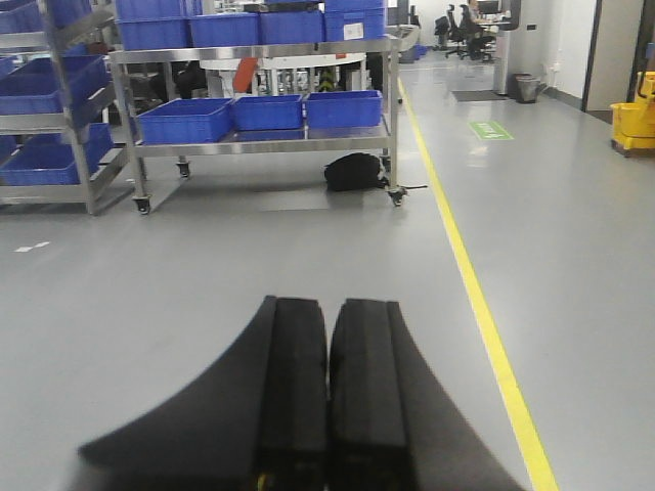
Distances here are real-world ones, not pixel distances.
The distance separating the spot at (71, 264) and the spot at (346, 237) is roughly 125cm.
Along the camera's viewing axis, the spot at (408, 184) is 294cm out.
The distance from the camera to the spot at (54, 235) is 260cm.
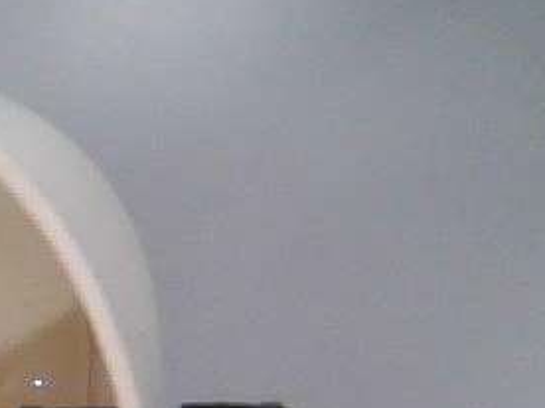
The distance separating the spot at (131, 349) and the spot at (24, 267) is roughly 7cm.
Along the camera's viewing axis, the spot at (64, 286) is 19cm out.
The distance from the camera to the spot at (24, 267) is 19cm.
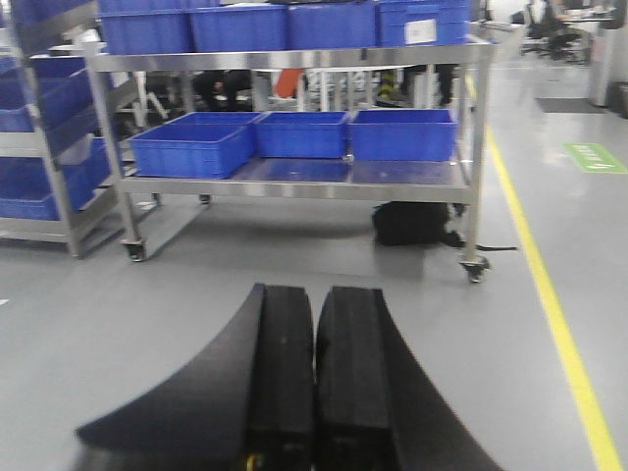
The distance separating the spot at (192, 267) and the spot at (565, 238) is roughly 163cm.
Along the camera's viewing axis, the spot at (81, 181) is 224cm out.
The distance from the camera to the spot at (524, 310) is 170cm.
